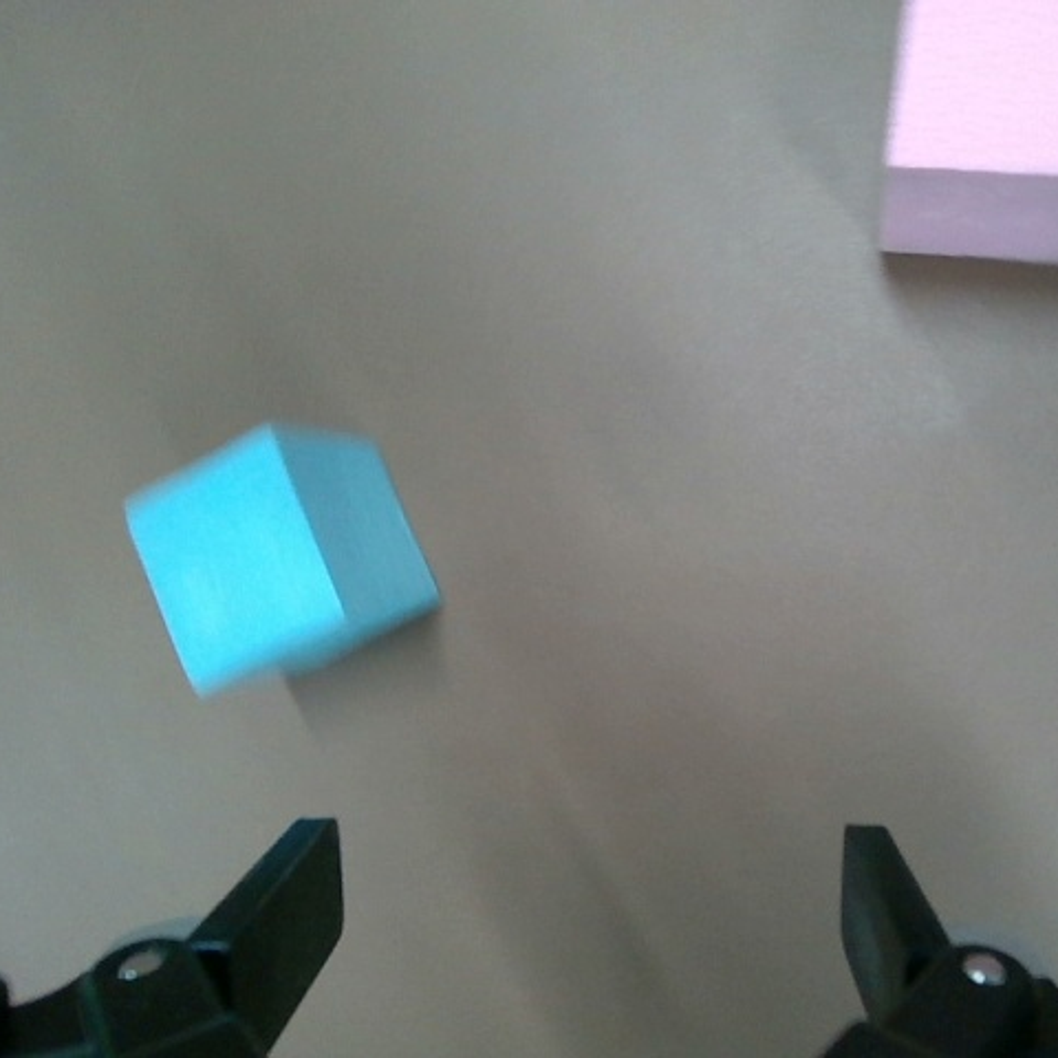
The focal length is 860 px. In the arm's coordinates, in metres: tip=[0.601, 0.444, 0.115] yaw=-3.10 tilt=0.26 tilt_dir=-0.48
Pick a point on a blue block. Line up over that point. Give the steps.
Blue block: at (281, 552)
Spot straight below the gripper: (703, 717)
Error right in the image ~ -0.117 m
Error up in the image ~ 0.057 m
Image right, in the arm's axes = (cos(yaw), sin(yaw)) = (cos(-3.10), sin(-3.10)) = (-0.999, -0.042)
Image up, in the arm's axes = (-sin(yaw), cos(yaw)) = (0.042, -0.999)
Move = error right * image right + error up * image up = -0.117 * (-0.999, -0.042) + 0.057 * (0.042, -0.999) = (0.119, -0.052) m
Goal = tip + move = (0.601, 0.444) + (0.119, -0.052) = (0.720, 0.392) m
Distance to move = sqrt(0.119**2 + (-0.052)**2) = 0.130 m
Lined up already (within 0.02 m)? 0.130 >= 0.02, so no
